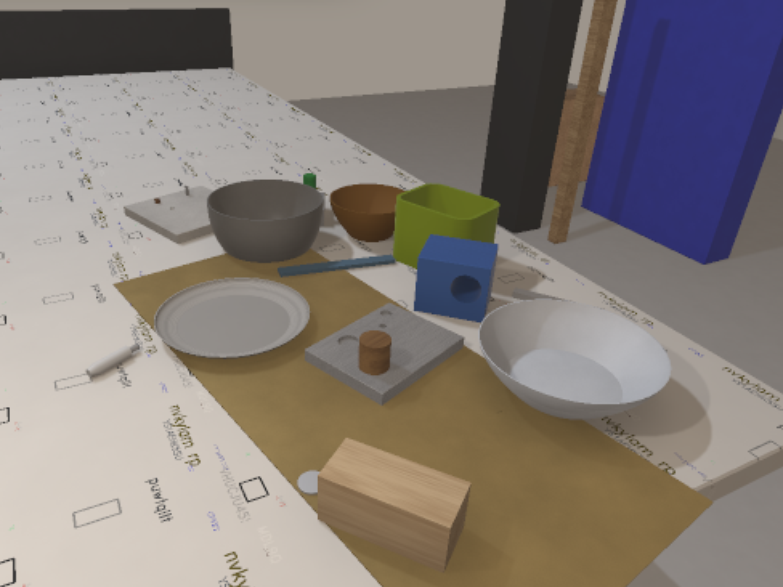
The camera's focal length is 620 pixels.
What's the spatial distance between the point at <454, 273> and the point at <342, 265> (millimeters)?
159 mm
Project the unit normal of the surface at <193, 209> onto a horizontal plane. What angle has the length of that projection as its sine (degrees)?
0°
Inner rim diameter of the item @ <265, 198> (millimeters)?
135 mm
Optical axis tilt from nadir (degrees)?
61°
